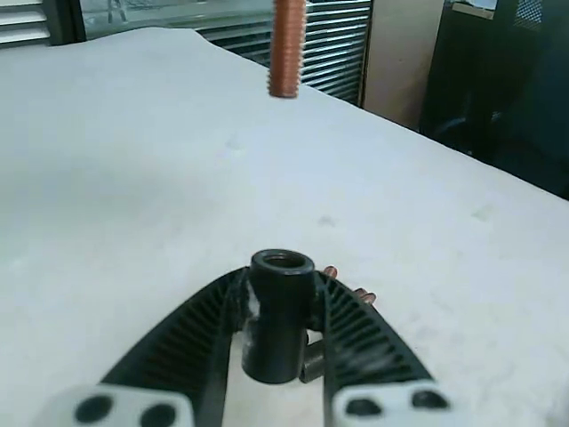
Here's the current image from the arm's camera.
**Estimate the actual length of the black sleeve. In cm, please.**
4.3 centimeters, roughly.

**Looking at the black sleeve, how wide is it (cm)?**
It measures about 2.0 centimeters.

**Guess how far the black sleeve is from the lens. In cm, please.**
Close to 12.2 centimeters.

